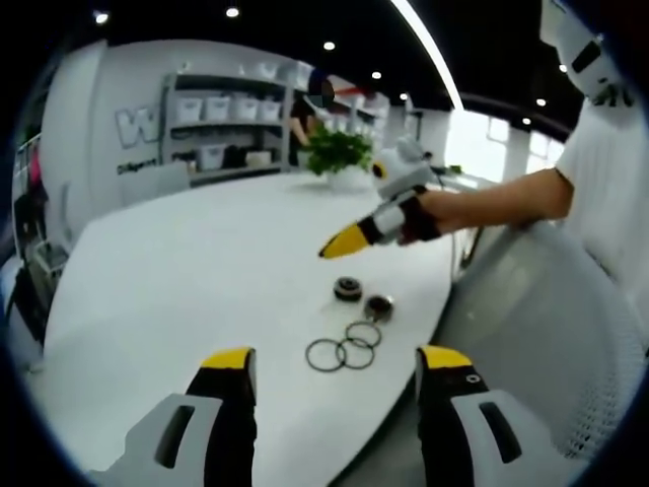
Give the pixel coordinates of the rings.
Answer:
(342, 353)

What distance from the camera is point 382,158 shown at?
0.27 metres

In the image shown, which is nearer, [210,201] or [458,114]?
[210,201]

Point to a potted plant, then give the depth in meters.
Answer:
[338, 152], 0.858 meters

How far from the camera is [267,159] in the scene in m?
2.52

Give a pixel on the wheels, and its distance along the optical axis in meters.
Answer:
[348, 287], 0.304 meters

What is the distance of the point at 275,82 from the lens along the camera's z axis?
1.87 metres

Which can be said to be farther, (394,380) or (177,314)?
(177,314)

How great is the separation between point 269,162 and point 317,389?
2.82 m

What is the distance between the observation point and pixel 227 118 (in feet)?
5.94

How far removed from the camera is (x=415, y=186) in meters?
0.25

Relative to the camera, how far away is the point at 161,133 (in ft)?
5.21

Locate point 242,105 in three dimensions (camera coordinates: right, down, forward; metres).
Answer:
(-0.923, -1.516, 1.751)

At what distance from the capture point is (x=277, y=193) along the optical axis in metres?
0.87

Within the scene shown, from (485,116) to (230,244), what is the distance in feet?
18.11

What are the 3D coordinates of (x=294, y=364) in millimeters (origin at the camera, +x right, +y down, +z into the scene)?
(-39, 121, 205)

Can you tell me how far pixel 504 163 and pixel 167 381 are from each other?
5489mm

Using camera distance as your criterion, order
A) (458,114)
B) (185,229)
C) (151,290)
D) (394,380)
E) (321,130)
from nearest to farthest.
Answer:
(394,380) → (151,290) → (185,229) → (321,130) → (458,114)

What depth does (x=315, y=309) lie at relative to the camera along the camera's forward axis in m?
0.28

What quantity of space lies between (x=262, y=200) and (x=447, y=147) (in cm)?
494.6
